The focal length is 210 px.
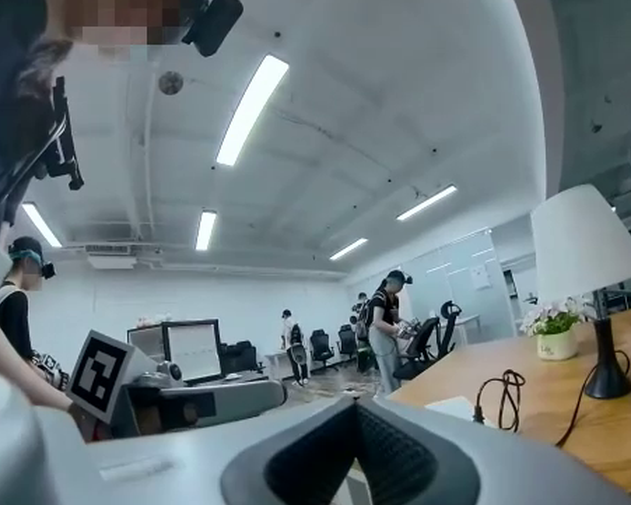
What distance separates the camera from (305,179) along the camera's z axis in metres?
3.76

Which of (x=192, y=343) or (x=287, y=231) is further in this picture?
(x=287, y=231)

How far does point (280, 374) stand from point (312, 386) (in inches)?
38.86

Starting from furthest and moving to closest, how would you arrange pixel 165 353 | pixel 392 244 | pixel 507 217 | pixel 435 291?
pixel 392 244, pixel 435 291, pixel 507 217, pixel 165 353

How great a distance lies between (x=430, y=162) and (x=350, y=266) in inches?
133.44

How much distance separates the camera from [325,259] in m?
5.89

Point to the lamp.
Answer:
[585, 251]

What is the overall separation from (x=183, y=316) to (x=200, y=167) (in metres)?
2.99

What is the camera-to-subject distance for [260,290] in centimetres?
515.6

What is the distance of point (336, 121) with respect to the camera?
275.9 centimetres

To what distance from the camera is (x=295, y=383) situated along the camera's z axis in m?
3.99

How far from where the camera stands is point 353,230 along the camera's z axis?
5273mm

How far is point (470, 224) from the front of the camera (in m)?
3.49

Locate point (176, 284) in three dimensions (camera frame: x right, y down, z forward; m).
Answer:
(-3.071, 0.599, 4.377)

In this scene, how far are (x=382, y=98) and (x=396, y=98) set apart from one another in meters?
0.19

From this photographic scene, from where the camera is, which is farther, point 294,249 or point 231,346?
point 294,249

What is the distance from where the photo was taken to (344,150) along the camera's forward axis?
3246 millimetres

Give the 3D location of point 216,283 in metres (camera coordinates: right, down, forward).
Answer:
(-2.296, 0.645, 4.756)
